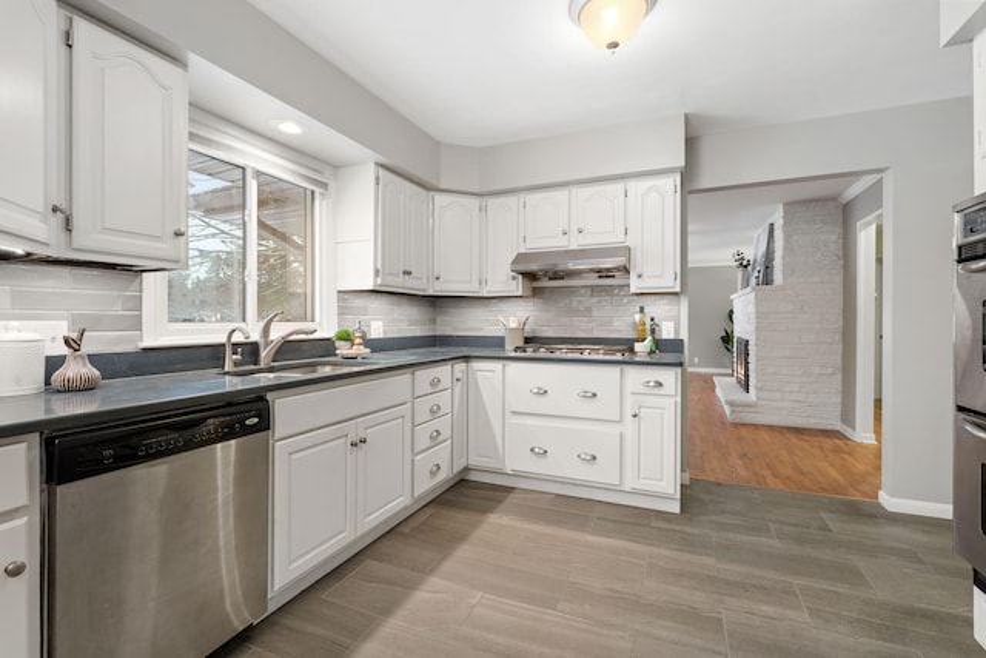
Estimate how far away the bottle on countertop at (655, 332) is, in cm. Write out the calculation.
Endpoints: (654, 316), (654, 353)
True size ≈ 27.8 cm
Size in the image = 353 - 316 = 37 px
Focal length ≈ 430 px
Distance = focal length * true size / size in the image = 430 * 27.8 / 37 = 323.1 cm
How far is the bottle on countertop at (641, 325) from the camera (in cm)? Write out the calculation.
Endpoints: (639, 305), (642, 342)
True size ≈ 27.1 cm
Size in the image = sqrt((642 - 639)^2 + (342 - 305)^2) = 37 px
Distance = focal length * true size / size in the image = 430 * 27.1 / 37 = 314.9 cm
